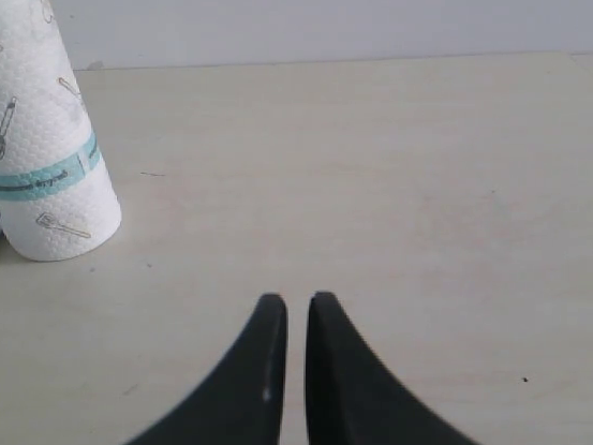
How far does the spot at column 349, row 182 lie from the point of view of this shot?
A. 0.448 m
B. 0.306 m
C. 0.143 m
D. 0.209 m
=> A. 0.448 m
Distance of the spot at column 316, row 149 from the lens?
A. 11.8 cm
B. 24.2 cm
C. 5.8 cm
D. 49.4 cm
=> D. 49.4 cm
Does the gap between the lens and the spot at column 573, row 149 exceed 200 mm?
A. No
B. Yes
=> B. Yes
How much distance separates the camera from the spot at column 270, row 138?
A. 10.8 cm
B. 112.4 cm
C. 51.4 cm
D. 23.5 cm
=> C. 51.4 cm
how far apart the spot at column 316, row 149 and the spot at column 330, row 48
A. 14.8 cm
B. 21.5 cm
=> B. 21.5 cm
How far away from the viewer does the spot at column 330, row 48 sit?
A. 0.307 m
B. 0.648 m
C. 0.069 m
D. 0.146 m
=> B. 0.648 m
